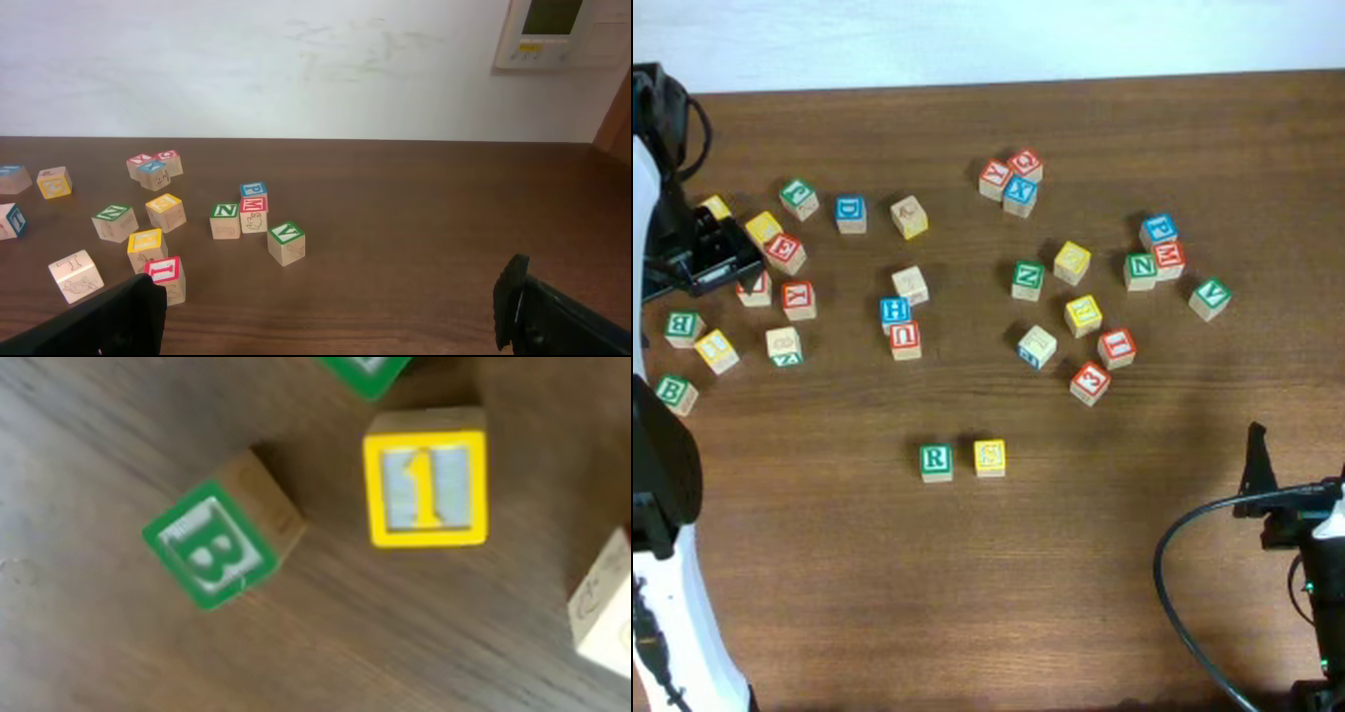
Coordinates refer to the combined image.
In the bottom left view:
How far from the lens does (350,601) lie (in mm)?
230

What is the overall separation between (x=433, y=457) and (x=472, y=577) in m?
0.06

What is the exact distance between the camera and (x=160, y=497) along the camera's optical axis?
0.23 meters

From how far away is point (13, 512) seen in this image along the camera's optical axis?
248mm

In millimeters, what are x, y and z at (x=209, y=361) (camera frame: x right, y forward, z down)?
(-30, 214, -49)

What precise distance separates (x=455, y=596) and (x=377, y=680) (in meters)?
0.04

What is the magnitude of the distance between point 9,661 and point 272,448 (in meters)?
0.14

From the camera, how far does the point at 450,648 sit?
22.8 cm

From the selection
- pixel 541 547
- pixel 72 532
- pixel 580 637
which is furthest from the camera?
pixel 72 532

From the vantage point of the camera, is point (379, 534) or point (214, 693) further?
point (214, 693)

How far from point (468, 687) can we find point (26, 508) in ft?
0.52

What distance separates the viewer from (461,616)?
223 mm

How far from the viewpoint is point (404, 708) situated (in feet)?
0.79

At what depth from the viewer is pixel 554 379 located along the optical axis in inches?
7.54

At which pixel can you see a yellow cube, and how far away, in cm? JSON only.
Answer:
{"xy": [425, 483], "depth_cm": 18.0}

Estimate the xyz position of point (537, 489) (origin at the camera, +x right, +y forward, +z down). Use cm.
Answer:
(6.6, 20.3, -1.3)

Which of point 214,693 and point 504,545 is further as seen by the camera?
point 214,693

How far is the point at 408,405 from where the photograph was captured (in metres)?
0.20
